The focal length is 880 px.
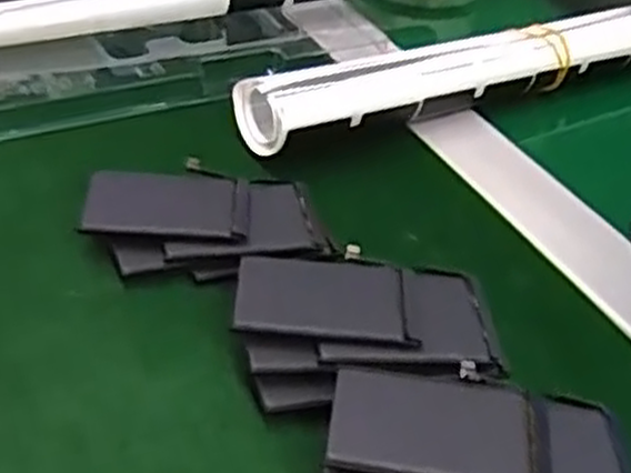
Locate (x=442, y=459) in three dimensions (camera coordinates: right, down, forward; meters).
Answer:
(0.033, 0.058, 0.231)

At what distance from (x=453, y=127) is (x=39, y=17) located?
7.76 inches

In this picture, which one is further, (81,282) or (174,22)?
(174,22)

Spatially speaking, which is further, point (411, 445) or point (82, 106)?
point (82, 106)

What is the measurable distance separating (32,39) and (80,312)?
16.1 centimetres

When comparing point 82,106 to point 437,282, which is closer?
point 437,282

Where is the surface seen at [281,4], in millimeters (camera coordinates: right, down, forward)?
(-18, -121, 459)

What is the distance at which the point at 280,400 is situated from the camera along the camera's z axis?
0.890ft

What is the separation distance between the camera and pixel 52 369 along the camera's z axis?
274mm

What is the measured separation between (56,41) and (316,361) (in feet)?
0.711

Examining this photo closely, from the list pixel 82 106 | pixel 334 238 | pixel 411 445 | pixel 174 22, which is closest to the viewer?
pixel 411 445

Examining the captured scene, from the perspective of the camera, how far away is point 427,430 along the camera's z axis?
23.7cm

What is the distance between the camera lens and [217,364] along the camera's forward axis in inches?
11.29

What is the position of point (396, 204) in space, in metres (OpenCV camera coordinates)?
(0.033, -0.013, 0.362)

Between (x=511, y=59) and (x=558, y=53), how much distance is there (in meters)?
0.034

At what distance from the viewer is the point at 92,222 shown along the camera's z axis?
12.09 inches

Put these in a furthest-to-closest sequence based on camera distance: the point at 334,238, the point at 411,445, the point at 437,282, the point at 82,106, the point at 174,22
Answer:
1. the point at 174,22
2. the point at 82,106
3. the point at 334,238
4. the point at 437,282
5. the point at 411,445

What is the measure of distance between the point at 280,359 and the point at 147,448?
0.158 feet

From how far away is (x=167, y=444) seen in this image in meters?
0.259

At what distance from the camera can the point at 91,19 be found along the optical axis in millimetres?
403

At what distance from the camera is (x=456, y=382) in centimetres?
25.2

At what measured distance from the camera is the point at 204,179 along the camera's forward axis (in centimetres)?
33.4

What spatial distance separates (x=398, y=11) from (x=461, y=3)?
5.0 centimetres
